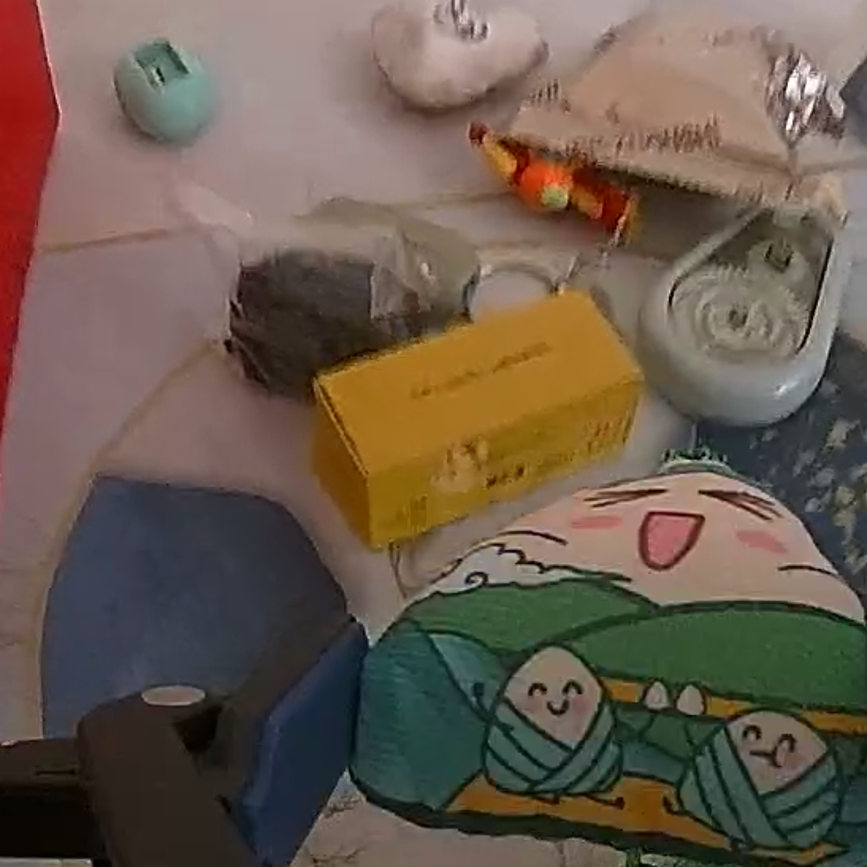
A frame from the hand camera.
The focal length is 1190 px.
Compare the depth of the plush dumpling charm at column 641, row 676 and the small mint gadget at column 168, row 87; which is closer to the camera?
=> the plush dumpling charm
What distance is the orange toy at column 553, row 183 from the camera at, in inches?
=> about 13.3 inches
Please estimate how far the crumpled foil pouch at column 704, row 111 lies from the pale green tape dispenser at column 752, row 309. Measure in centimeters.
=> about 6.0 centimeters
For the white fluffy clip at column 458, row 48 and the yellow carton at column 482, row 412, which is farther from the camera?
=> the white fluffy clip
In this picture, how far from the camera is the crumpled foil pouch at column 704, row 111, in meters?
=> about 0.334 meters
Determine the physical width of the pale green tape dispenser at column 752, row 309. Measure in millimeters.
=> about 53 millimeters
